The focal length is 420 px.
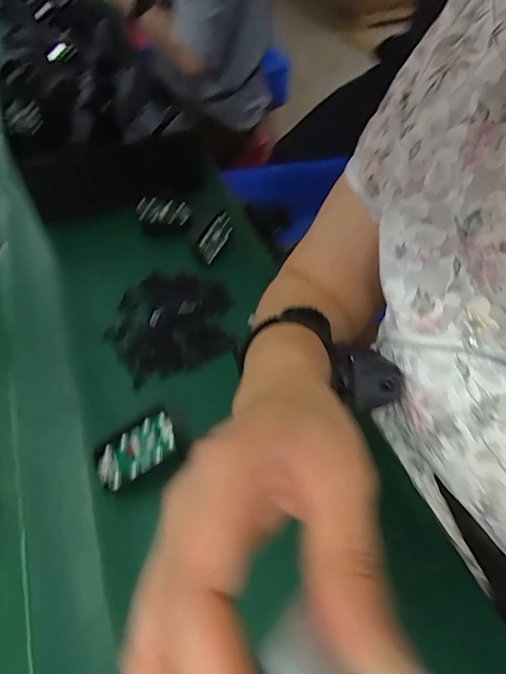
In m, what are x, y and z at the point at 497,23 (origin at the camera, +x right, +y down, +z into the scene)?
(0.108, -0.139, 0.187)

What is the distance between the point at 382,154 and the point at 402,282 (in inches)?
3.05

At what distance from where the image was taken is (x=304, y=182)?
3.114ft

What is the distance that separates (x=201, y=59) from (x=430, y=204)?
2.513 feet

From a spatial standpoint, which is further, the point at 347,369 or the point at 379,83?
the point at 379,83

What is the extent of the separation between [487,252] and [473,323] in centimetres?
3.7

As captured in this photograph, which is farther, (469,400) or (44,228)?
(44,228)

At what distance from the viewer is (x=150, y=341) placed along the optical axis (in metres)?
0.428

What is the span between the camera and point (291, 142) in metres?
0.939

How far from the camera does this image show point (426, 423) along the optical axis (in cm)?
23.9

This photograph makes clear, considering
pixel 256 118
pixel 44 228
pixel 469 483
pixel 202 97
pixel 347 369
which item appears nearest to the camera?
pixel 469 483

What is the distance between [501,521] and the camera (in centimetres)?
21.4

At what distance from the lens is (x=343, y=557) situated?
0.121 m

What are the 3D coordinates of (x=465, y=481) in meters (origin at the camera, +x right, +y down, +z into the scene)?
(0.114, 0.078, 0.228)

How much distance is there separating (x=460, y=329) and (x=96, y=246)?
18.54 inches

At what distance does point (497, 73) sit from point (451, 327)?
11.8 cm

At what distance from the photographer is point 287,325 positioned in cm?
25.6

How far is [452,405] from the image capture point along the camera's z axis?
0.233 metres

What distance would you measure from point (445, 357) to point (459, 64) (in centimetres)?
14.3

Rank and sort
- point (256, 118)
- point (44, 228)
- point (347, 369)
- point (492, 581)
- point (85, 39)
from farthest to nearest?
point (256, 118)
point (85, 39)
point (44, 228)
point (492, 581)
point (347, 369)

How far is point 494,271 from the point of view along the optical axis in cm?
20.0

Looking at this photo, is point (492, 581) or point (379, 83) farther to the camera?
point (379, 83)

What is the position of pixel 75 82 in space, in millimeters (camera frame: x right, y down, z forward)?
(-275, -394, 657)
